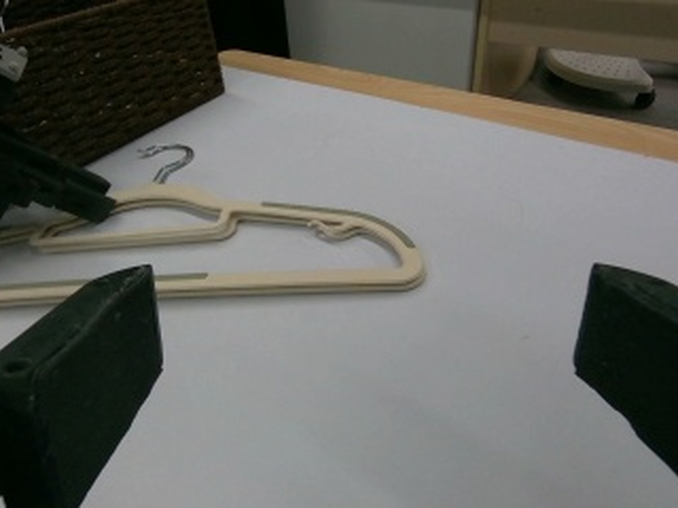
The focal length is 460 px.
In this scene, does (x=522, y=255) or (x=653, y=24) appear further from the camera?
(x=653, y=24)

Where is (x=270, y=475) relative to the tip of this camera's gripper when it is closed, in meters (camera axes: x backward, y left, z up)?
(-0.092, 0.036, -0.093)

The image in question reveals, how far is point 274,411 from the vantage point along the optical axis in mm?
228

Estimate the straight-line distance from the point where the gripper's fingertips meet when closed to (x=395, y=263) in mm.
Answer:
191

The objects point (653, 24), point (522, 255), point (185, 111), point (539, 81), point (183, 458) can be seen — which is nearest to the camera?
point (183, 458)

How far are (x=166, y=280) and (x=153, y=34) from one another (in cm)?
28.0

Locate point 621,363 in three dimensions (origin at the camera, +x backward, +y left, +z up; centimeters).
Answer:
(-8.4, -5.1, -2.0)

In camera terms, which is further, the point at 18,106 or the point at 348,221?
the point at 18,106

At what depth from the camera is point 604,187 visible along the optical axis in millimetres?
342

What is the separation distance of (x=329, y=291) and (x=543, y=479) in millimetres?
148

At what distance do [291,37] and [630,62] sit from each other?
1.216m

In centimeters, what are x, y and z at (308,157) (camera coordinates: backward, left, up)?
(-41.0, 2.8, 8.6)

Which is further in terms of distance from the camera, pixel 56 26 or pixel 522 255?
pixel 56 26

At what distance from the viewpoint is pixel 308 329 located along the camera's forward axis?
26.6 centimetres

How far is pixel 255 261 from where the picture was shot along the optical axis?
12.36 inches

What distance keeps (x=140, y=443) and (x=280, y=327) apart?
3.67 inches

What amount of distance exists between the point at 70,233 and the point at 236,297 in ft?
0.543

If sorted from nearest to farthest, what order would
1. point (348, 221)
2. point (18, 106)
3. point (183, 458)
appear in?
point (183, 458) < point (348, 221) < point (18, 106)

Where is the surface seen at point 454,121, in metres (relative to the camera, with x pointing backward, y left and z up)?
(-0.435, -0.108, 0.124)

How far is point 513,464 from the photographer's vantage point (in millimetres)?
200

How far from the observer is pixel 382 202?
351 millimetres

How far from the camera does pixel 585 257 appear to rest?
0.952 ft

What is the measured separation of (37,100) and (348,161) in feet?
0.887

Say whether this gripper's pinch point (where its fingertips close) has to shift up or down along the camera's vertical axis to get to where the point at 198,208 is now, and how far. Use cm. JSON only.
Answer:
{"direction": "up", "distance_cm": 4.3}

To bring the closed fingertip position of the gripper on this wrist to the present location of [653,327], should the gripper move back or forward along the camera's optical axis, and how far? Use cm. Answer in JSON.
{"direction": "back", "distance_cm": 3.6}

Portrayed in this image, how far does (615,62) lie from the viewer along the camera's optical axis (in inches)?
65.80

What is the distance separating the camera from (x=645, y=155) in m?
0.401
